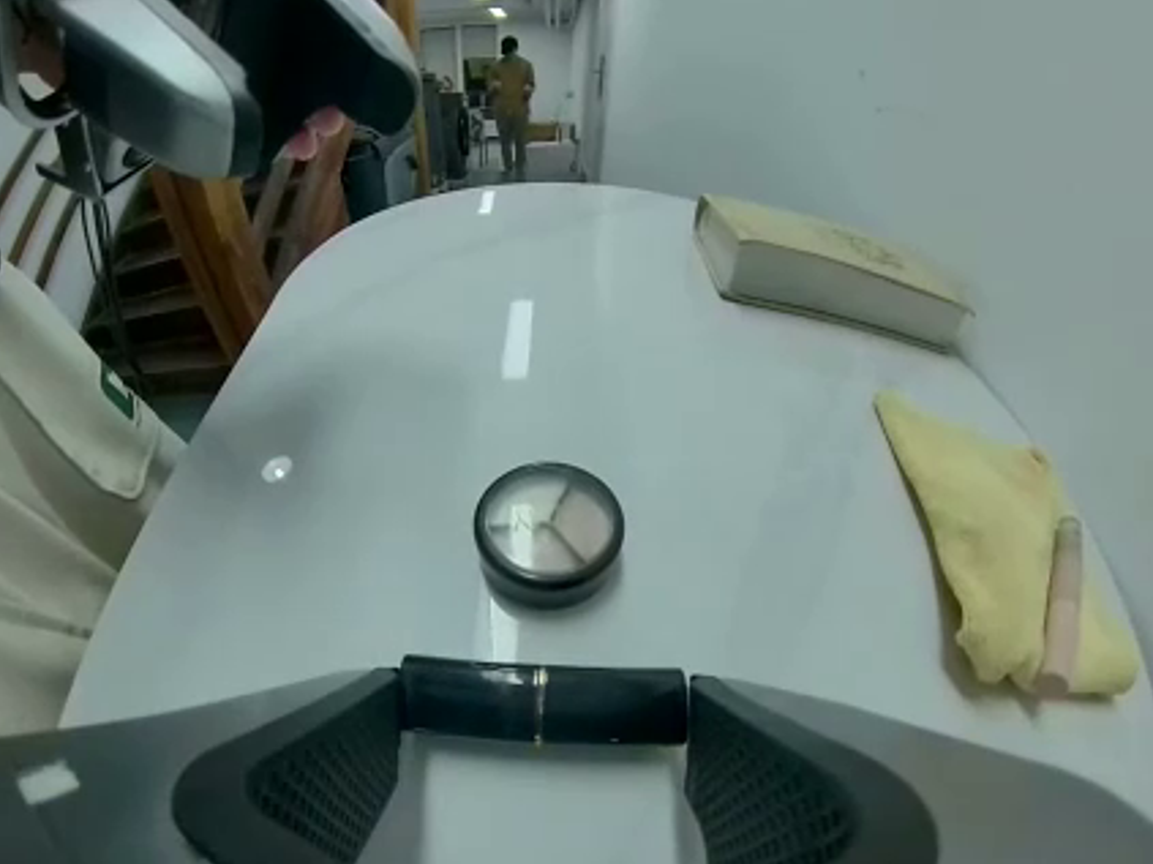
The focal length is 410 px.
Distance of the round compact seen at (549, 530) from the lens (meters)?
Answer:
Approximately 0.132m.
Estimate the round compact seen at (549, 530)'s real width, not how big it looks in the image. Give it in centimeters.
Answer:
Around 4.7cm, I'd say.
